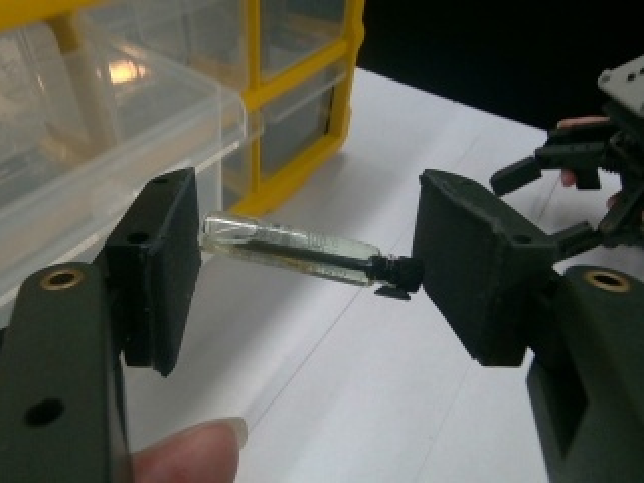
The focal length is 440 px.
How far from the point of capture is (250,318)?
1.029 feet

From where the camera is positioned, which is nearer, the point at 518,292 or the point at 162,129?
the point at 518,292

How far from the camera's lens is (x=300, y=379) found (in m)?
0.287

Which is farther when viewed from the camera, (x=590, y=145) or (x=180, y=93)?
(x=590, y=145)

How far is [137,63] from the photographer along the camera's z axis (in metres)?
0.166

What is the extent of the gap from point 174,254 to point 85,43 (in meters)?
0.146

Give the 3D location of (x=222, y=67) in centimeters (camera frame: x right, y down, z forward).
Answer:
(-6.2, -10.8, 26.6)

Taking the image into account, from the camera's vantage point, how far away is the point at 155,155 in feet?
0.441

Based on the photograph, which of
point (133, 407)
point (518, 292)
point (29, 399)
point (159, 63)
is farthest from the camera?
point (133, 407)

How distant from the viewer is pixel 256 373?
0.286 m

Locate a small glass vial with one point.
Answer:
(296, 250)

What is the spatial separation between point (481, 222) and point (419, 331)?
0.252 metres

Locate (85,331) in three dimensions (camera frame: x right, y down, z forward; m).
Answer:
(-0.034, 0.013, 0.060)

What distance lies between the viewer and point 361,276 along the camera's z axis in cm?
9.2

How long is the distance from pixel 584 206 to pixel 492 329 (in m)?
0.420

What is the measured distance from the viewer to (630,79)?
0.313 meters

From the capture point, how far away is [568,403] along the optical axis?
0.073m

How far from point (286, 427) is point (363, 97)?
0.417 metres
